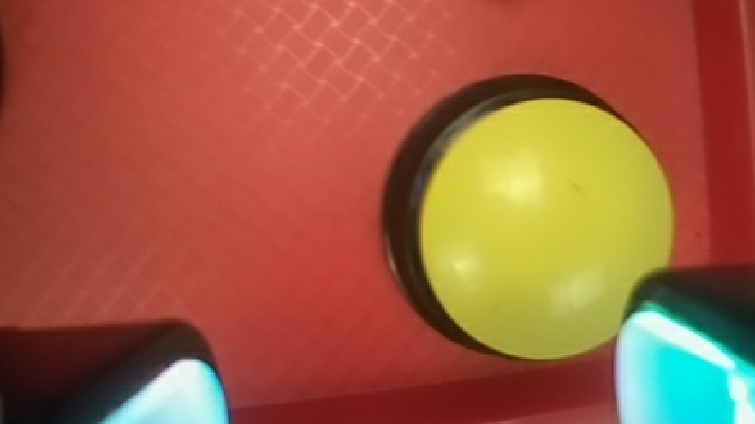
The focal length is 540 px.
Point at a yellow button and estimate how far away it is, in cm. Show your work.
Location: (546, 205)
Endpoints: (465, 333), (618, 118)
Size in the image = sqrt((618 - 465)^2 + (333 - 118)^2) = 264 px
Real size ≈ 7.0 cm
Distance from the camera = focal length * real size / size in the image = 540 * 7.0 / 264 = 14.3 cm
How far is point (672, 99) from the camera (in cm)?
18.1
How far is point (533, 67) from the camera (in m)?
0.17
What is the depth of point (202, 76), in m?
0.16
